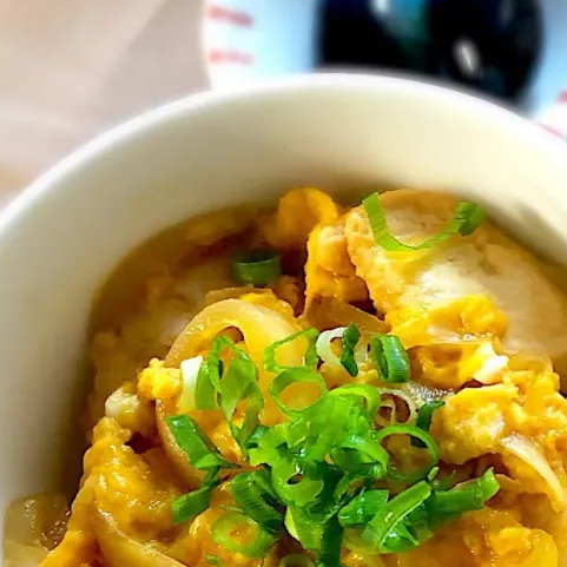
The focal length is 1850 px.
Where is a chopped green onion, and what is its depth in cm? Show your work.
Position in the image: (453, 228)
Edges: (371, 228), (485, 221)
Size in pixels = √((485 − 371)² + (228 − 221)²) = 114 px
Actual size ≈ 1.9 cm
Distance from the camera = focal length × actual size / size in pixels = 1850 × 1.9 / 114 = 30.8 cm
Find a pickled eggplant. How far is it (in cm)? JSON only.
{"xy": [479, 11], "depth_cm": 41.7}
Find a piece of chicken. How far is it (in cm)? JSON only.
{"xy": [467, 279], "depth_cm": 30.2}
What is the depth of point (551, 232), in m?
0.306
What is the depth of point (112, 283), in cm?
31.7
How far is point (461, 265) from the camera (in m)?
0.303
